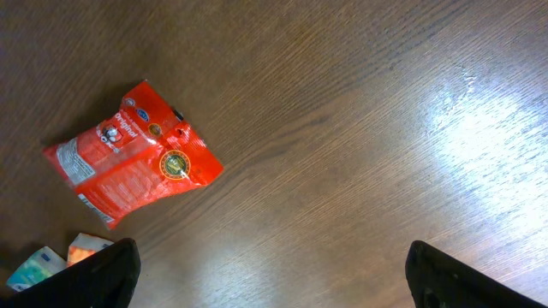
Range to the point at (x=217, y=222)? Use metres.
Somewhere near 0.320 metres.
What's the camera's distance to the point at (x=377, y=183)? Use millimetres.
Somewhere near 281 millimetres.
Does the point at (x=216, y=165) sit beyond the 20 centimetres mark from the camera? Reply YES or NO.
YES
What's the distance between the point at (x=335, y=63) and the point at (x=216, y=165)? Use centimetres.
About 15.0 centimetres apart.
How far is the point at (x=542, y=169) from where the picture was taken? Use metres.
I'd estimate 0.258 metres.
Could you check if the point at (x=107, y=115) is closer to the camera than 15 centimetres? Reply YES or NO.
NO
